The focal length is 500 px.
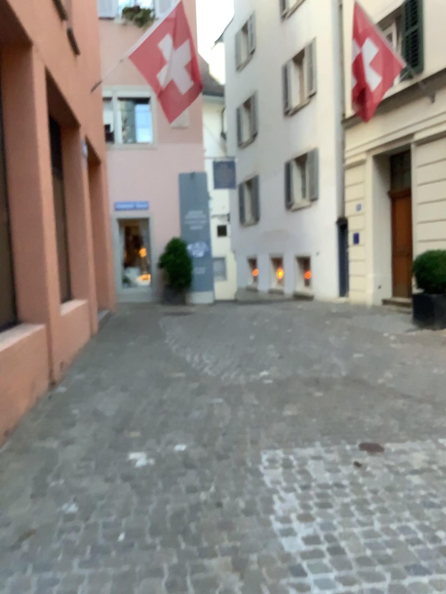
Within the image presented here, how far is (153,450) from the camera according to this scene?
3.29 m

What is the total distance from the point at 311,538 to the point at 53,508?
1290 mm

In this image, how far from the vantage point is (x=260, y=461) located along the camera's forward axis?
10.4 ft

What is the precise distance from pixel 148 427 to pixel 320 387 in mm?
1926

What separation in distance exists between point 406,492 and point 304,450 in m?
0.74

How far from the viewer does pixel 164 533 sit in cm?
231

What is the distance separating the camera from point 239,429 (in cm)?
372

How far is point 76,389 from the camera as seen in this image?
15.0ft

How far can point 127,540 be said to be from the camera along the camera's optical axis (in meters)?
2.24

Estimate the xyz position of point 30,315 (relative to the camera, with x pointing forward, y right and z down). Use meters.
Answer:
(4.47, -1.72, 0.23)

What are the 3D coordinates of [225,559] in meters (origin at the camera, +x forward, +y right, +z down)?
(2.15, 0.01, 1.16)

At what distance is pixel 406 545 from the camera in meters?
2.31

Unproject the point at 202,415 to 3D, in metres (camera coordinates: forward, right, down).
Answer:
(3.99, -0.16, 1.00)

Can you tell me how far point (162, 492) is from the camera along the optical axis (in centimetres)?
272

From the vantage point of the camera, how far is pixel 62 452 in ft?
10.6
